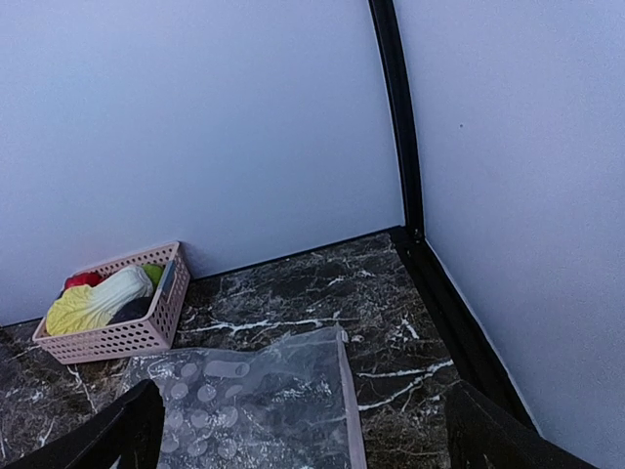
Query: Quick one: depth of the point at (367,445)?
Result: 30.0cm
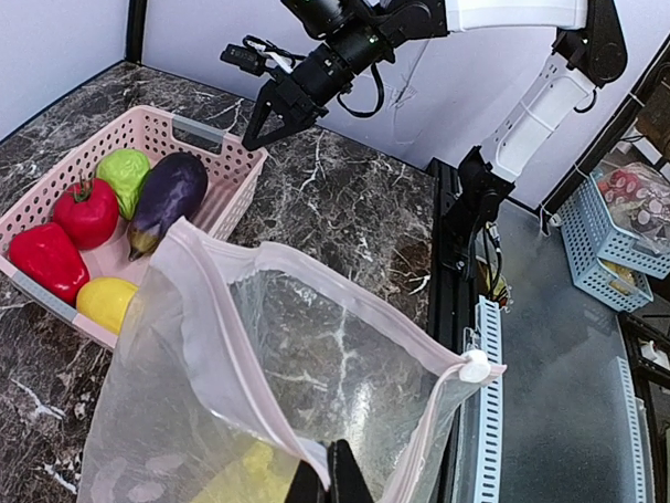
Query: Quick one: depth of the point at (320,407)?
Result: 23.0cm
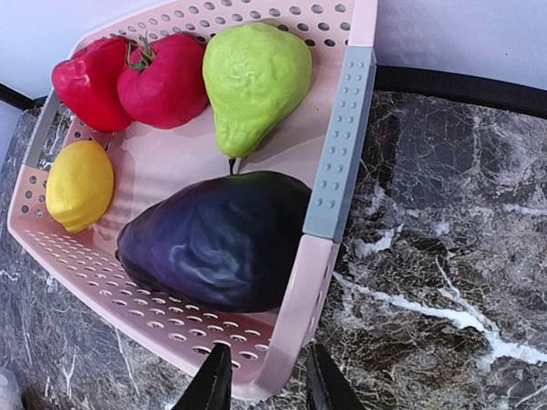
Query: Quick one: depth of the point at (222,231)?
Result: 12.2cm
